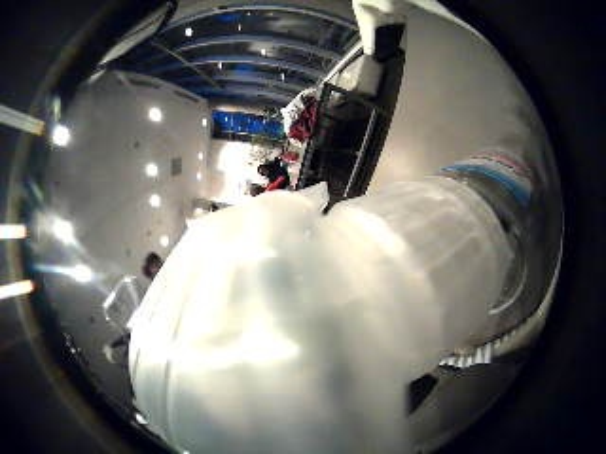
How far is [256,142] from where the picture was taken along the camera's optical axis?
17.051 ft

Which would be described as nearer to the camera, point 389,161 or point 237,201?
point 389,161

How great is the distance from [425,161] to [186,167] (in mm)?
5946

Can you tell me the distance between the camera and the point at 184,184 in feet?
13.442

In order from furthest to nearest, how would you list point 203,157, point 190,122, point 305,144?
point 203,157
point 190,122
point 305,144

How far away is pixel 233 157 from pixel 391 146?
21.037 feet

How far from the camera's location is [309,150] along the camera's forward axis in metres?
1.058

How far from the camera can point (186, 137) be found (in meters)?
3.377

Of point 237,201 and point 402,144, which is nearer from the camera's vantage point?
point 402,144

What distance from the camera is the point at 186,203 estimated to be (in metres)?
4.462

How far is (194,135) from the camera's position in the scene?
3714mm

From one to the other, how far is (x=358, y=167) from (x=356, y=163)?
0.124ft

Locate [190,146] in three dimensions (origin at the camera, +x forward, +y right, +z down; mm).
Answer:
(3757, -3868, -2658)

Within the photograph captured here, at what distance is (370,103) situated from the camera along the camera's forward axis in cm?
86.3

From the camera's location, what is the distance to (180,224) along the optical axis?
14.174 feet

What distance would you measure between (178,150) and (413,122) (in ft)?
18.161

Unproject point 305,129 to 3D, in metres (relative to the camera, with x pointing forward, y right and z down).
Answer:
(1.023, 0.026, -0.751)

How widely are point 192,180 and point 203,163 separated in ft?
3.114

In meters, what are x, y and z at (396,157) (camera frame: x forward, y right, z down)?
(0.225, 0.176, -0.123)

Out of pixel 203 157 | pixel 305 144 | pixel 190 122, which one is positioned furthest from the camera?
pixel 203 157

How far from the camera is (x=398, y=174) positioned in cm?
22.0

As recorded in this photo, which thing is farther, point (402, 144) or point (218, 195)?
point (218, 195)

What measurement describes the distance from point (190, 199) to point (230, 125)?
337.0 cm
